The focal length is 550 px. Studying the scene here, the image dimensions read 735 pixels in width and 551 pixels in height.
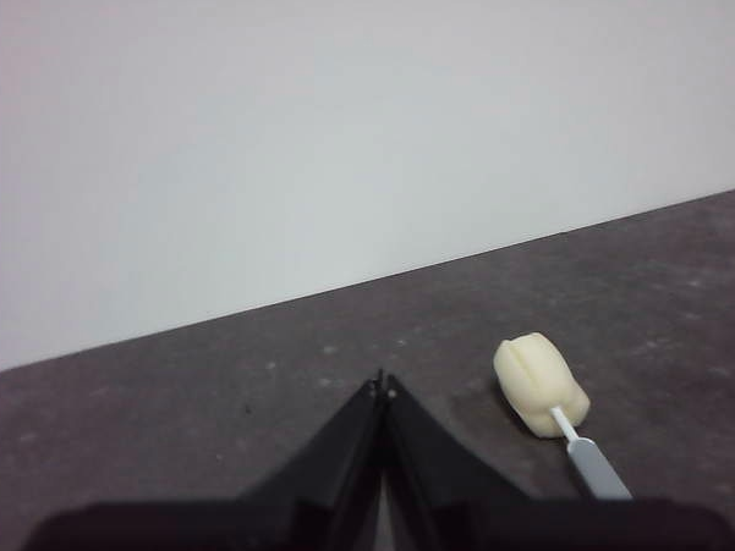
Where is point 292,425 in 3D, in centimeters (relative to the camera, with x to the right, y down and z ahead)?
(-6.4, 13.0, 47.9)

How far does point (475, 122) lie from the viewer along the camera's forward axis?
2.544 feet

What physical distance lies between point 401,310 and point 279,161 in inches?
9.93

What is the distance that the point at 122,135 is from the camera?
0.677 m

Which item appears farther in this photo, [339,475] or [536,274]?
[536,274]

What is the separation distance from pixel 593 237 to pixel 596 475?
0.558 metres

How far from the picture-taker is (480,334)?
1.923 feet

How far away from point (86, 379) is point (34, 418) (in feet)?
0.248

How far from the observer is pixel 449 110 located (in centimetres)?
76.1

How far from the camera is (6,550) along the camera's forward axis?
1.283ft

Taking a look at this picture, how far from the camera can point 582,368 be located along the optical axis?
489mm

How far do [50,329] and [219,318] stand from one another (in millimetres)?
206

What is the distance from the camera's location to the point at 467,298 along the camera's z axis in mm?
682

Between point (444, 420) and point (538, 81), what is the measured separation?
54.2 centimetres

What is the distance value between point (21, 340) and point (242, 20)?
0.485m

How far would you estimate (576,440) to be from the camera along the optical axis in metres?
0.357

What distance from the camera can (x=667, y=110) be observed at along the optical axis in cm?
84.1

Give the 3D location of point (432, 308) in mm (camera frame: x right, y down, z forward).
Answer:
(79, 40, 672)

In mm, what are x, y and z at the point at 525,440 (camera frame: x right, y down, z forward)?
(116, 122, 406)

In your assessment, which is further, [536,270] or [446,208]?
[446,208]

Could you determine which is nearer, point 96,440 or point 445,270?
point 96,440

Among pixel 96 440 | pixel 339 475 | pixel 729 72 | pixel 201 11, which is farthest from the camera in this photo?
pixel 729 72

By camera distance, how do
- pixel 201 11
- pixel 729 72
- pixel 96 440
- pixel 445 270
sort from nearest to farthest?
pixel 96 440 < pixel 201 11 < pixel 445 270 < pixel 729 72
